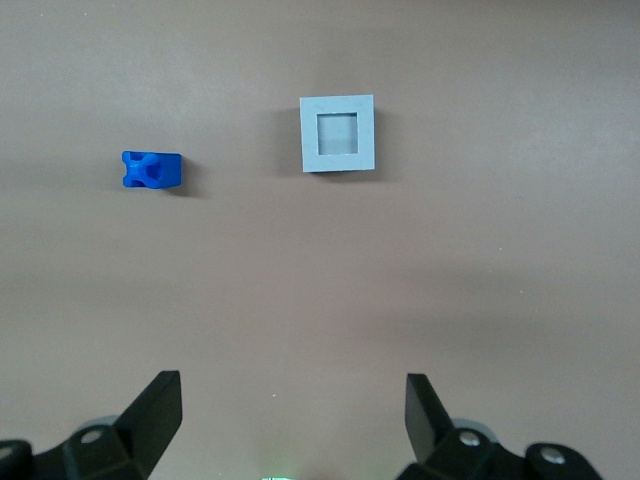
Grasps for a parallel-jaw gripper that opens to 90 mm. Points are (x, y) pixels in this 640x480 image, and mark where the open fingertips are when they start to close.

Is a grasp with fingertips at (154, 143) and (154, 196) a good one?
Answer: Yes

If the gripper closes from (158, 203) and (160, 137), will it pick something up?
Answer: Yes

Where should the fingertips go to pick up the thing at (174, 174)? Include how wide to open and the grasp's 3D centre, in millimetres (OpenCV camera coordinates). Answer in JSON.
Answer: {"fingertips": [[127, 195], [166, 144]], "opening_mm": 87, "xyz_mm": [-231, -91, 499]}

